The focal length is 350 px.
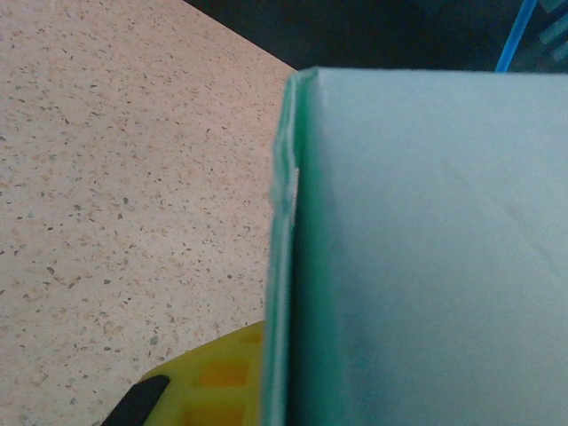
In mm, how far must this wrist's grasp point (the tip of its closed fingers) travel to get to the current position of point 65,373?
118

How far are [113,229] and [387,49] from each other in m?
0.398

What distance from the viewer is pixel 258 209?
275mm

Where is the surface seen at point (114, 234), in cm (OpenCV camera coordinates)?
(-9.5, 1.3, 19.4)

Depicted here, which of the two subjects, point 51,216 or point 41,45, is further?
point 41,45

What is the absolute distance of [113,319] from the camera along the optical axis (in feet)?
0.563

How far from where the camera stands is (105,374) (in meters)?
0.158

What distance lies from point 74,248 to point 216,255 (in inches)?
3.27

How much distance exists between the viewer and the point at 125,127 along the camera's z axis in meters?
0.235

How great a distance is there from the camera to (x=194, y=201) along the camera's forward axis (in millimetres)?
241

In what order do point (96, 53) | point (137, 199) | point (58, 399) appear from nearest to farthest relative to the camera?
point (58, 399), point (137, 199), point (96, 53)

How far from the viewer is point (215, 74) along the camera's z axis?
33.1cm

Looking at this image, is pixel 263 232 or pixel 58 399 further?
pixel 263 232

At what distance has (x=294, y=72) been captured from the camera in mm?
442

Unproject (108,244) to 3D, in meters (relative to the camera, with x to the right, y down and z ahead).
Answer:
(-0.096, 0.018, 0.189)

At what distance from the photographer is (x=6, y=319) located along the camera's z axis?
0.147 metres

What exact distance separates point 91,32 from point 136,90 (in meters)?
0.057

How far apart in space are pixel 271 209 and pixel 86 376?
0.554 ft

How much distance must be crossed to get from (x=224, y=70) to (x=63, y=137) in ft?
0.609

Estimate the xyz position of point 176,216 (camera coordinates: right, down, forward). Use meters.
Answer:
(-0.070, 0.002, 0.225)

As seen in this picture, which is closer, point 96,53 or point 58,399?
point 58,399

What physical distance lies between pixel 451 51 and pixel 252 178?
34.5 centimetres

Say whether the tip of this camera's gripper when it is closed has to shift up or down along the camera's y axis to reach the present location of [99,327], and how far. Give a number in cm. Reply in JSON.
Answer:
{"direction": "down", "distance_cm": 2.1}

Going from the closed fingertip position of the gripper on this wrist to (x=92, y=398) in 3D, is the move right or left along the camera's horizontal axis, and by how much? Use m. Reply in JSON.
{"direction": "left", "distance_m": 0.086}

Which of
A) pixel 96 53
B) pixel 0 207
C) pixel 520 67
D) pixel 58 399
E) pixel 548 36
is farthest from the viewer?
pixel 520 67

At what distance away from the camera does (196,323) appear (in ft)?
0.647

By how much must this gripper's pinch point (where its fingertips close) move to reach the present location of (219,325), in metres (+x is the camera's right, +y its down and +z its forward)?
(-0.040, 0.033, 0.112)
